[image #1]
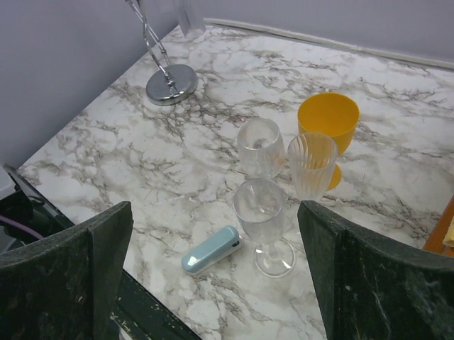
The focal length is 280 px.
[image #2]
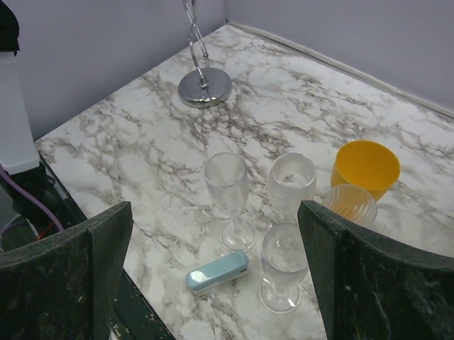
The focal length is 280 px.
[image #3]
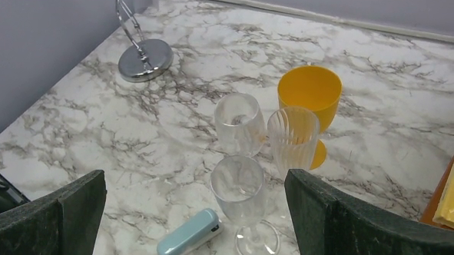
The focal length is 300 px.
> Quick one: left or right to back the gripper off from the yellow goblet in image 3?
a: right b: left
b: left
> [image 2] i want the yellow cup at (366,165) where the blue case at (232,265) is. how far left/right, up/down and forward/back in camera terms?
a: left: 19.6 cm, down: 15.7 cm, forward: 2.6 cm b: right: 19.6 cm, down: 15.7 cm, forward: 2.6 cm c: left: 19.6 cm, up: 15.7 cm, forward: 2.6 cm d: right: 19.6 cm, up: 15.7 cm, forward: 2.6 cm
a: left: 19.6 cm, down: 15.7 cm, forward: 2.6 cm
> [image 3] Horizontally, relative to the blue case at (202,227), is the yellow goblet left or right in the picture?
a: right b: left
a: right
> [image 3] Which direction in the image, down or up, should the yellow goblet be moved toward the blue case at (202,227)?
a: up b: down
b: down
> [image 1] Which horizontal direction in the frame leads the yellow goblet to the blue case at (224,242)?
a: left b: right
a: left
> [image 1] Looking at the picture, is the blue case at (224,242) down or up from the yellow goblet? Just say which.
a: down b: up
a: down
